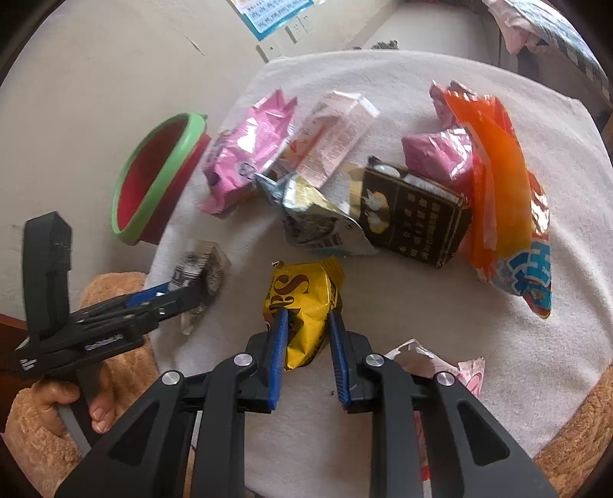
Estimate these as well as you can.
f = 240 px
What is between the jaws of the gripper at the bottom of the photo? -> A crumpled gold-yellow wrapper
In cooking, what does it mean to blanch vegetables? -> It means boiling them briefly and then cooling them quickly, often in ice water.
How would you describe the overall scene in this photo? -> Crumpled wrappers and small cartons are scattered over a pale cloth-covered surface. Two black gripper devices reach in, one from the bottom and one from the left, where a hand is also visible. A red container with a green rim is off to one side.
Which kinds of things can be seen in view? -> Wrappers, cartons, a container, grippers, a hand, cloth
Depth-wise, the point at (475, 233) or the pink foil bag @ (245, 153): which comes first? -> The point at (475, 233)
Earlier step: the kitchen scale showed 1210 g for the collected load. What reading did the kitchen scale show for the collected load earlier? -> The scale showed 1210 g.
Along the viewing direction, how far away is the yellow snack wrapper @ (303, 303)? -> 120 millimeters
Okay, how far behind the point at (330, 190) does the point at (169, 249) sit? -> 58 millimeters
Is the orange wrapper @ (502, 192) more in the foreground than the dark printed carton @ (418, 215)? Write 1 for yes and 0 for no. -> 1
